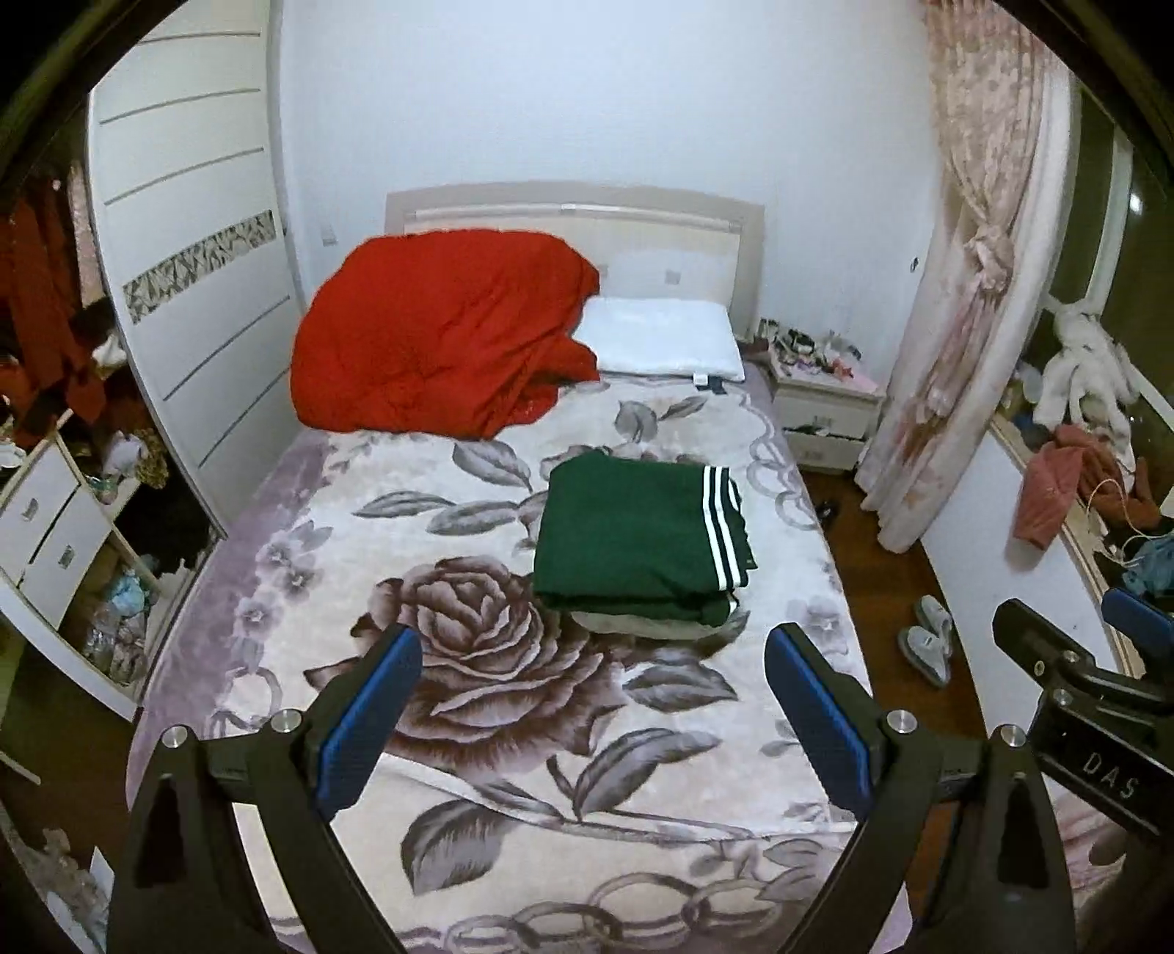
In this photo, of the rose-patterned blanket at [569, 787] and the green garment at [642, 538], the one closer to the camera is the rose-patterned blanket.
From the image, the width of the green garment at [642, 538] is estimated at 32.9cm.
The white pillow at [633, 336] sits 135.3cm from the camera.
